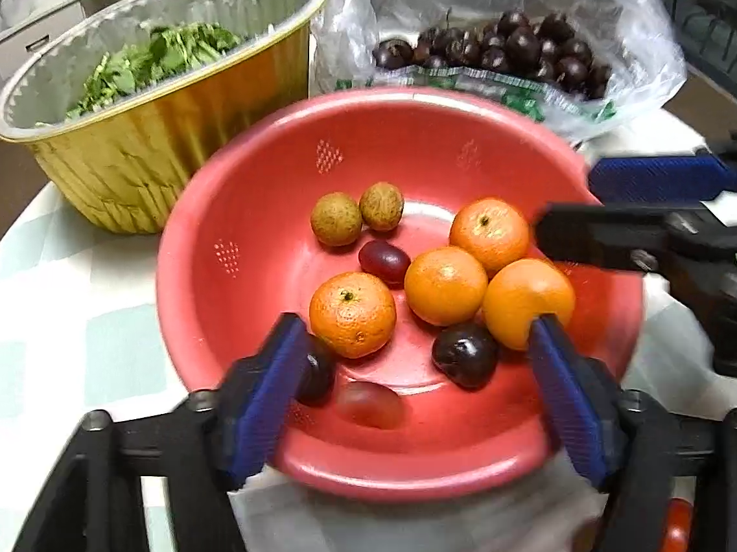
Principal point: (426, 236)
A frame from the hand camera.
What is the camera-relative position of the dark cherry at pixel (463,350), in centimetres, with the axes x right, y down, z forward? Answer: (1.9, 5.3, 15.5)
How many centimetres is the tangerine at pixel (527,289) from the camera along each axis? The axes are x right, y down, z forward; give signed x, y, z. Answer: (4.4, 2.8, 15.2)
